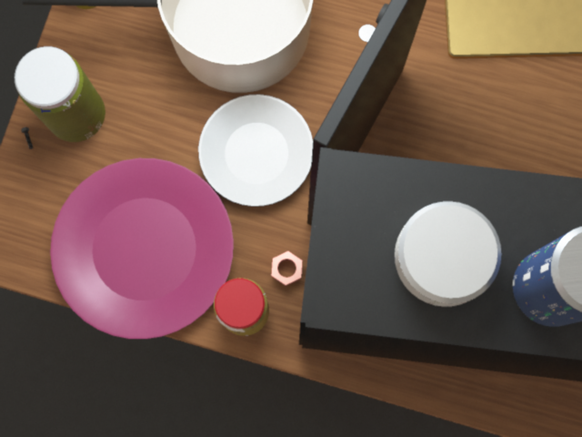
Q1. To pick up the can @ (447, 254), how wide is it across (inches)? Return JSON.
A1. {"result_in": 3.4}

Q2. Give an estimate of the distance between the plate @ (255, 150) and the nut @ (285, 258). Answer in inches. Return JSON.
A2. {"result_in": 6.2}

